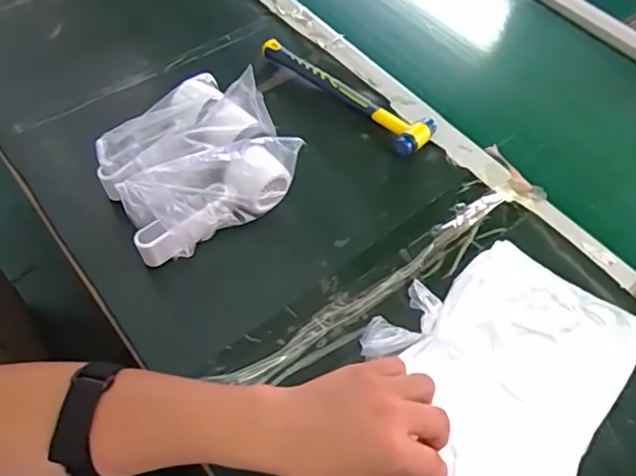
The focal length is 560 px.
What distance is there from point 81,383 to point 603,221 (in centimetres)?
55.1

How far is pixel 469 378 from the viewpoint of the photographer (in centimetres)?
44.2

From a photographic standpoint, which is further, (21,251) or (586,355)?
(21,251)

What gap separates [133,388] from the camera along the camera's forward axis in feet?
1.229

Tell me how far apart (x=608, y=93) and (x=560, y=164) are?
15.2 cm

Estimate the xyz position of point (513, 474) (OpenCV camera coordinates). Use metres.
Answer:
(0.143, 0.174, 0.416)

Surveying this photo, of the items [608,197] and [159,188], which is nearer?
[159,188]

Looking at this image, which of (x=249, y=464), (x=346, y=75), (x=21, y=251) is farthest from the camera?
(x=21, y=251)

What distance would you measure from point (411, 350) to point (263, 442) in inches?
6.50

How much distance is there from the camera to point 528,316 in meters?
0.476

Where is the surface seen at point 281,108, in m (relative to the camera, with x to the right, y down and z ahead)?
(-0.045, -0.160, 0.703)

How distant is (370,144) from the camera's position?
659mm

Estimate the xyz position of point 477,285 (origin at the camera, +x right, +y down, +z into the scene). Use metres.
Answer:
(0.138, 0.042, 0.496)

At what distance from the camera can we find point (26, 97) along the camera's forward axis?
68.0cm

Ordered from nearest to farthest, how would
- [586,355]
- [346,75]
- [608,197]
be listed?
[586,355] < [608,197] < [346,75]

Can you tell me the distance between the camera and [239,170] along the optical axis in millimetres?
555

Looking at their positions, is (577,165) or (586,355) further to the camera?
(577,165)

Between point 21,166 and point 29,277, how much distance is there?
83.3 cm

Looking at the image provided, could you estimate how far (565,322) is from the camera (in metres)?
0.474

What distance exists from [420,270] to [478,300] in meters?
0.088

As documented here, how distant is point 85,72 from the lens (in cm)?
70.3

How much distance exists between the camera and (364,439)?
1.155 ft

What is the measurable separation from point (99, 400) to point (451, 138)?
48.1cm
